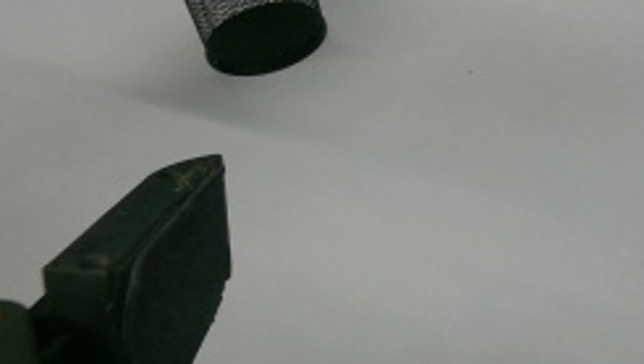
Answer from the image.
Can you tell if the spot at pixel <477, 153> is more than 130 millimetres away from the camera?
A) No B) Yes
B) Yes
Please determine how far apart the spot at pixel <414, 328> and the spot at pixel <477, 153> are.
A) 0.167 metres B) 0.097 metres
B) 0.097 metres
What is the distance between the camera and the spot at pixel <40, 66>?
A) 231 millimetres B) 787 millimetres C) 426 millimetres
C) 426 millimetres
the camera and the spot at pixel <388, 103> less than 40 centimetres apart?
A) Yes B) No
A) Yes
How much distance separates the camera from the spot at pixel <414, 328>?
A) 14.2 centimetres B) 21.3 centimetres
B) 21.3 centimetres
